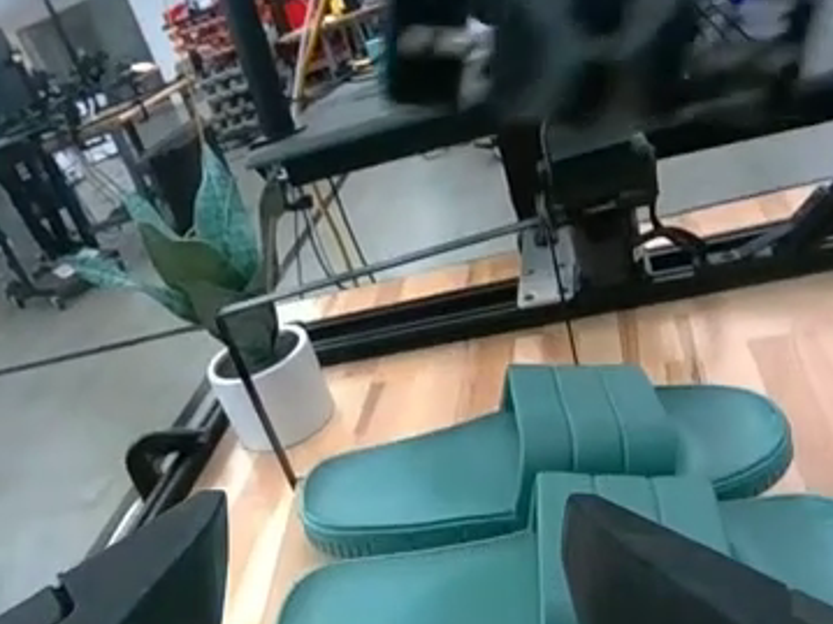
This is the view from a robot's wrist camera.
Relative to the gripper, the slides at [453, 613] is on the right.
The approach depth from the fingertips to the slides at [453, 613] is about 244 mm.
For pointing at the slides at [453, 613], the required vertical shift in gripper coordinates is down.
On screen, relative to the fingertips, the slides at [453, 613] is lower.
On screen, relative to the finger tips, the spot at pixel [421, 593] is lower.
